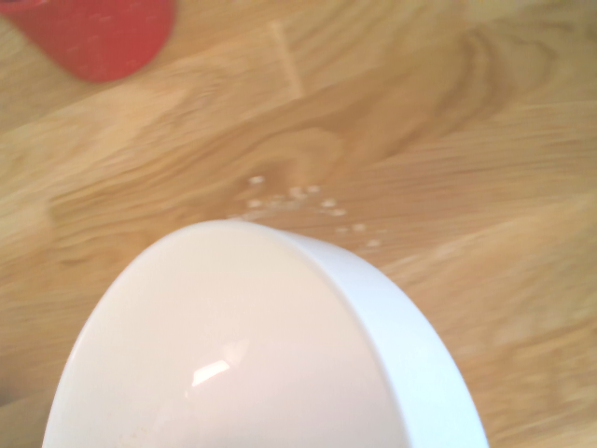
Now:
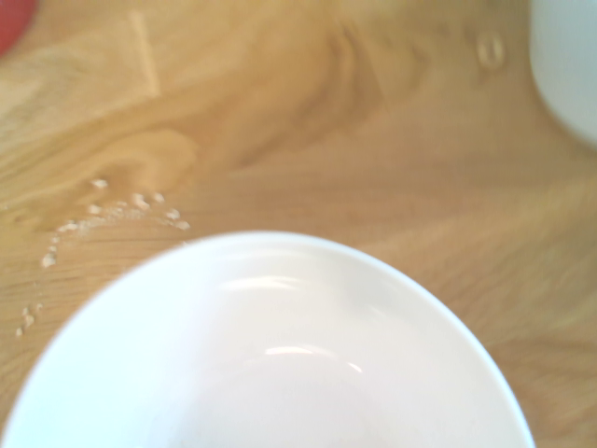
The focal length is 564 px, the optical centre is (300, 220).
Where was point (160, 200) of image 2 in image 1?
[315, 191]
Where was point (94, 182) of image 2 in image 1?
[249, 179]
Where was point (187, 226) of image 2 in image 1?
[342, 212]
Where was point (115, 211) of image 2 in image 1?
[273, 203]
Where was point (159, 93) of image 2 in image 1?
[302, 95]
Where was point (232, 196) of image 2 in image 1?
[382, 184]
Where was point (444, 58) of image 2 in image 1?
[571, 51]
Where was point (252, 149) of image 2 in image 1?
[396, 142]
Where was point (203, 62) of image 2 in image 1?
[340, 64]
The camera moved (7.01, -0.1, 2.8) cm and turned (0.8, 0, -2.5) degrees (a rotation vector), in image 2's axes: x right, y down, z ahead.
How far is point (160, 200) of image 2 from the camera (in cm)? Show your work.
In image 1: (315, 191)
Lens distortion: small
With the camera's turn undone = (315, 191) rotated by (-0.8, 0, 2.5) degrees = (316, 200)
Parallax in x = 316 - 160 = 156 px
Pixels from centre = 316 - 300 = 16 px
Depth = (focal length · move right - pixels from centre · move ahead) / parallax = (564 · 7.01 - 16 · 2.8) / 156 = (3953.64 - 44.8) / 156 = 3908.84 / 156 = 25.1 cm
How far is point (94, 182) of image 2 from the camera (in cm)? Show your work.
In image 1: (249, 179)
Lens distortion: small
With the camera's turn undone = (249, 179) rotated by (-0.8, 0, 2.5) degrees = (251, 185)
Parallax in x = 251 - 94 = 157 px
Pixels from centre = 251 - 300 = -49 px
Depth = (focal length · move right - pixels from centre · move ahead) / parallax = (564 · 7.01 - (-49) · 2.8) / 157 = (3953.64 - (-137.2)) / 157 = 4090.84 / 157 = 26.1 cm
